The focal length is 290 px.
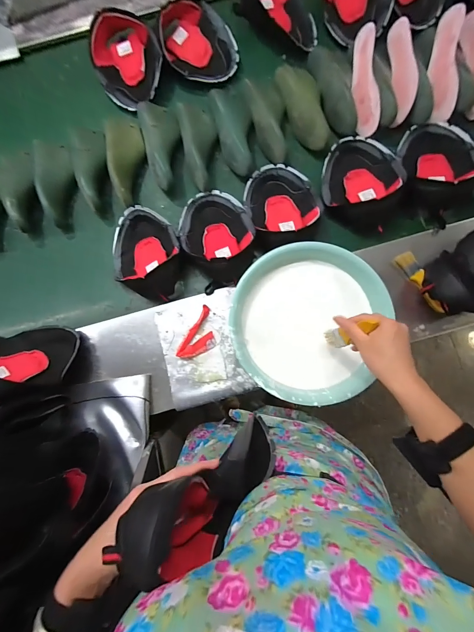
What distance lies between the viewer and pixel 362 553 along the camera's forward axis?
0.199m

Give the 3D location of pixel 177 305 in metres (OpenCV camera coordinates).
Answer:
(-0.139, -0.024, 0.681)

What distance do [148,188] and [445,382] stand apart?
1.471 m

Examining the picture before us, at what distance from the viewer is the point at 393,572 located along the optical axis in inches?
7.25

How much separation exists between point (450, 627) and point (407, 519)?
1.425 m

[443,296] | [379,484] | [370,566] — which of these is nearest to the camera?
[370,566]

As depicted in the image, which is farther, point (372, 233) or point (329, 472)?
point (372, 233)

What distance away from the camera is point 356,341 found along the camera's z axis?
42.8cm

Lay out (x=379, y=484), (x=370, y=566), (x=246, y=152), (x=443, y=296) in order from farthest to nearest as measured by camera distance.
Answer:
(x=246, y=152)
(x=443, y=296)
(x=379, y=484)
(x=370, y=566)

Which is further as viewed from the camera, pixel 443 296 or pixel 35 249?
pixel 35 249

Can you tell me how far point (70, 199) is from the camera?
2.416 ft

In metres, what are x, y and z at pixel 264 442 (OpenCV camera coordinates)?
(0.041, 0.192, 0.437)

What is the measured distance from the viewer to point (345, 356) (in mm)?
594

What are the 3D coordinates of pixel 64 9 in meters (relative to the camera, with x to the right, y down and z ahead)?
(-0.455, -0.811, 0.765)

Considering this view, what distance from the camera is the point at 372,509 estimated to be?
1.053ft

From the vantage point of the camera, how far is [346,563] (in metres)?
0.194

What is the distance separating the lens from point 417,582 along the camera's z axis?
0.178 metres

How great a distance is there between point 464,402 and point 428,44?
1.407m

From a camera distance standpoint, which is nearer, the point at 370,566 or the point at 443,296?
the point at 370,566

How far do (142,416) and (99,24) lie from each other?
931mm

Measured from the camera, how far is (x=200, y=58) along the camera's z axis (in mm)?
752

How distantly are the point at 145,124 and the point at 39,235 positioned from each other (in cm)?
38.8

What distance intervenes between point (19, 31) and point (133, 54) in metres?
0.334
